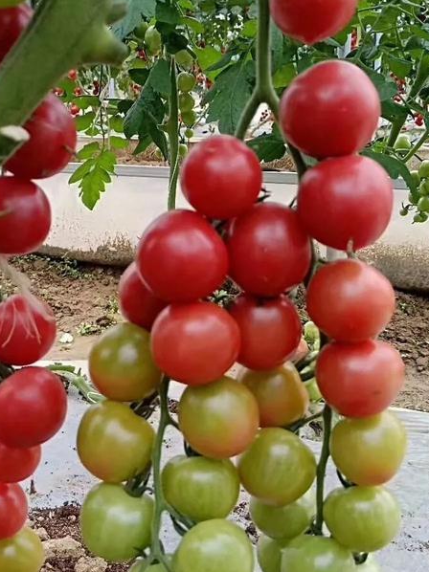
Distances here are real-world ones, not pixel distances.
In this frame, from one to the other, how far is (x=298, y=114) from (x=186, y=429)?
0.17m

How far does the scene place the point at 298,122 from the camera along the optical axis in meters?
0.36

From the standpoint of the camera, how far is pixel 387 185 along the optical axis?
368mm

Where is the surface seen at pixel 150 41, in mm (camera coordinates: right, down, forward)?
(-84, -323, 1001)

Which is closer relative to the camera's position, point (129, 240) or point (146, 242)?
point (146, 242)

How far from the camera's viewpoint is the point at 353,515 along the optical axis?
428 millimetres

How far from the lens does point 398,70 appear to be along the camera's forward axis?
104 cm

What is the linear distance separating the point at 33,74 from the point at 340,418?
308 mm

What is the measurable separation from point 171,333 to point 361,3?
3.14 ft

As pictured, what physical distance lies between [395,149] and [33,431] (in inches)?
44.8

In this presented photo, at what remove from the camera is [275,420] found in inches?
16.7

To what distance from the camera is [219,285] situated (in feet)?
1.24

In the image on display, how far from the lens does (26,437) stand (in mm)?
397

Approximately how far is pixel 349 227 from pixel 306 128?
51mm

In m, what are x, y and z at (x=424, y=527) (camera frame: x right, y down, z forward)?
(0.34, 0.39, 1.23)

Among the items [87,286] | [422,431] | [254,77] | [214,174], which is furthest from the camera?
[87,286]

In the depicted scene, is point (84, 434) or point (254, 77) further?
point (254, 77)

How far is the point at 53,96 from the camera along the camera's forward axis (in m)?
0.36

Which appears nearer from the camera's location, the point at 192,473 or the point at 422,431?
the point at 192,473

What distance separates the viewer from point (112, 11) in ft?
0.96

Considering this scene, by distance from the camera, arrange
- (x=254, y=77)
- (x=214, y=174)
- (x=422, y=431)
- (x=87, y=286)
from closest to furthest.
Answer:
(x=214, y=174) < (x=254, y=77) < (x=422, y=431) < (x=87, y=286)

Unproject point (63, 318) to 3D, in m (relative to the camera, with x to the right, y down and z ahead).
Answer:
(-0.63, 0.13, 3.12)

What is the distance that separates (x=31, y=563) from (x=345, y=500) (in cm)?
21
